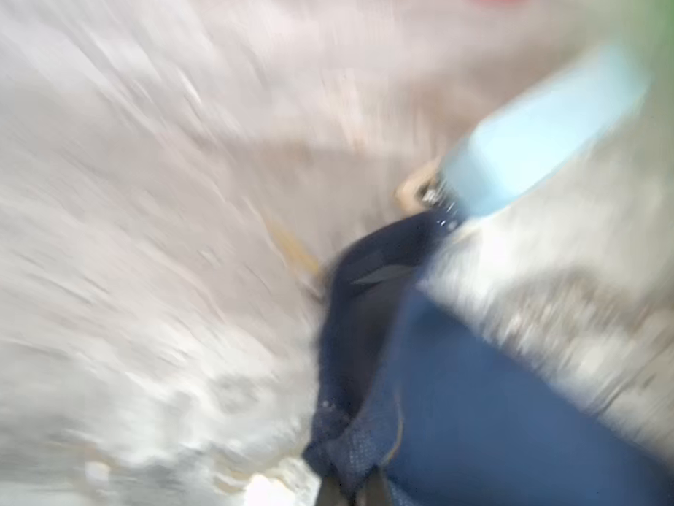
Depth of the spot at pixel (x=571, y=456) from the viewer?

roughly 24.6 cm

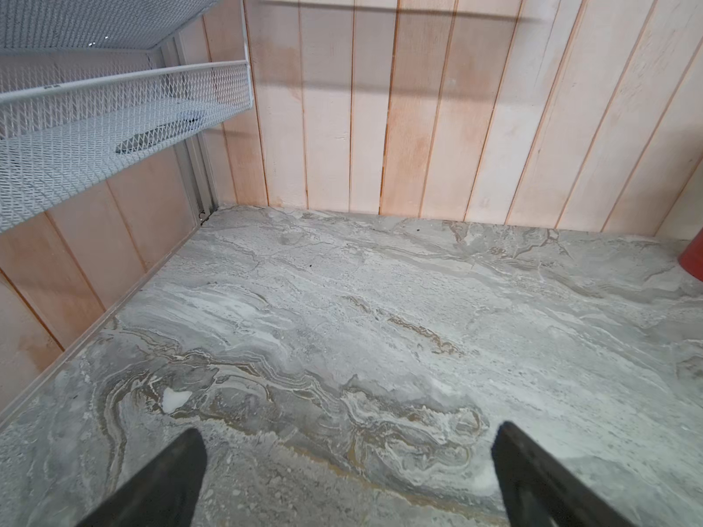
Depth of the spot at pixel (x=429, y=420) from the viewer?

roughly 20.7 cm

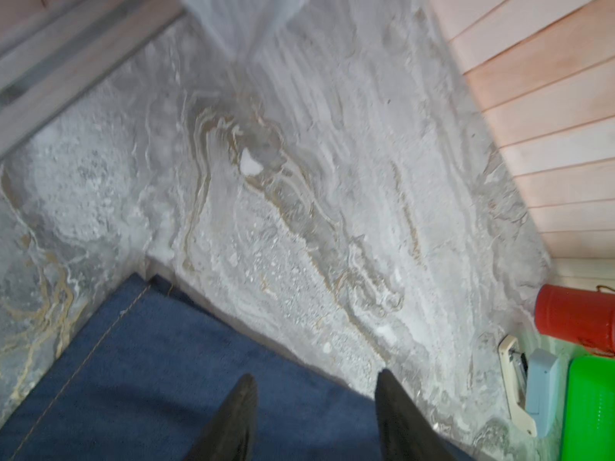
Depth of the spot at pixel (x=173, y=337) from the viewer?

roughly 19.6 cm

